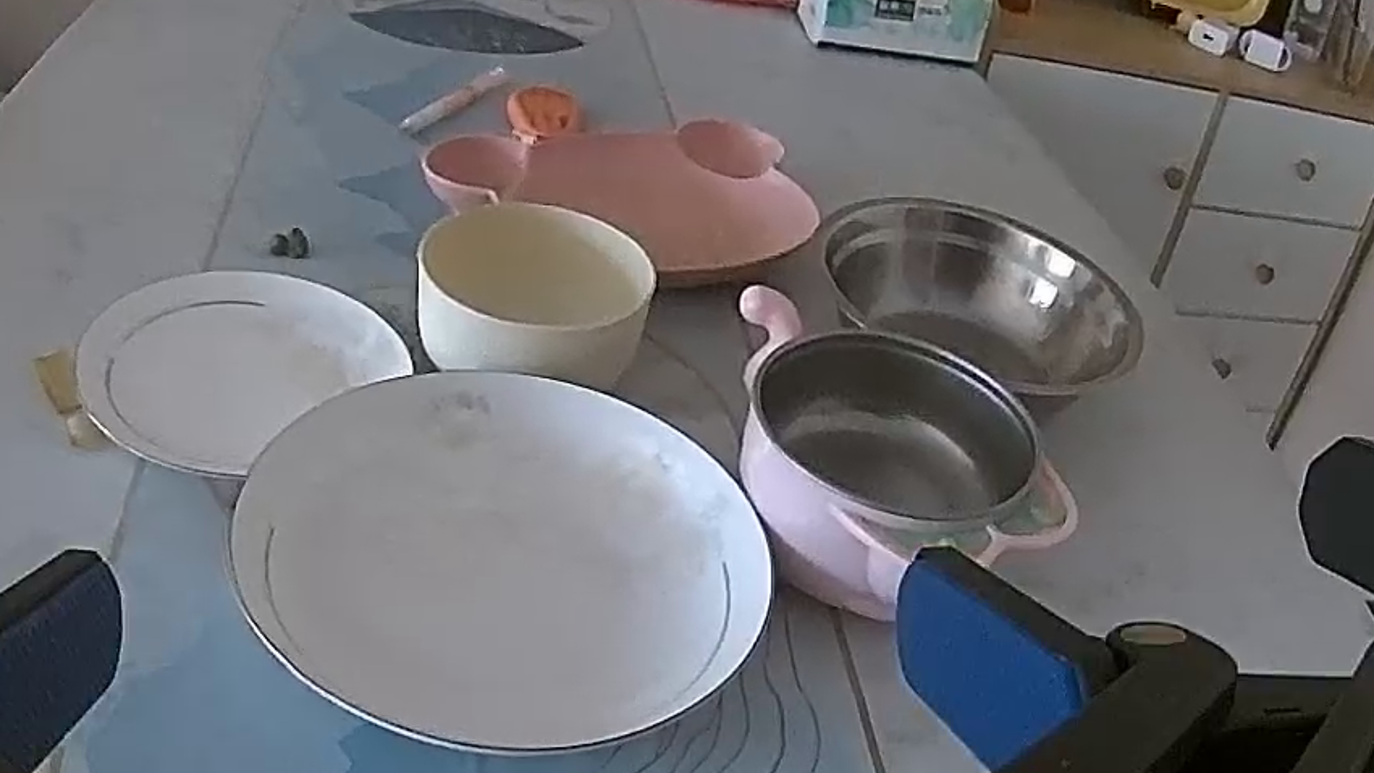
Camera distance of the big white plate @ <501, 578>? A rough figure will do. 46 cm
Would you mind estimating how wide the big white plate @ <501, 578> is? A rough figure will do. 20 cm
